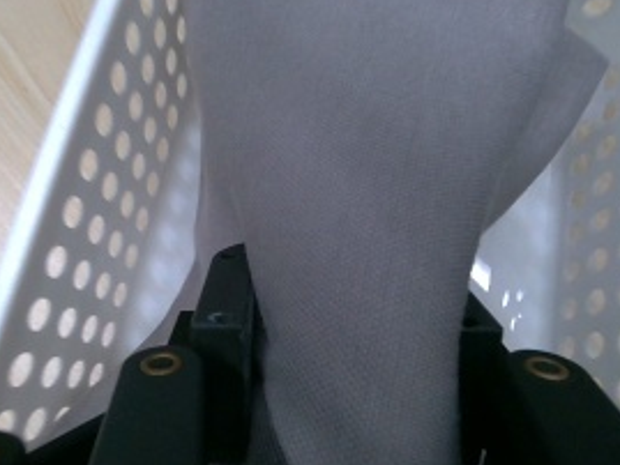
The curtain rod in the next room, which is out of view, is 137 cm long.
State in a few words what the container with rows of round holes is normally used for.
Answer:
Storing or carrying household items
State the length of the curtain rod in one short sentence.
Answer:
The curtain rod is 137 cm long.
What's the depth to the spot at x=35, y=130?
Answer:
I'd say 20 centimeters.
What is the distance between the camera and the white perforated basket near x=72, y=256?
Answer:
Somewhere near 13 centimeters.
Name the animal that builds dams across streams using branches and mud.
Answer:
The beaver
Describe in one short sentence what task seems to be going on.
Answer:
A gripper seems to be picking up a piece of cloth or placing it down.
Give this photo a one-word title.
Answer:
Laundry
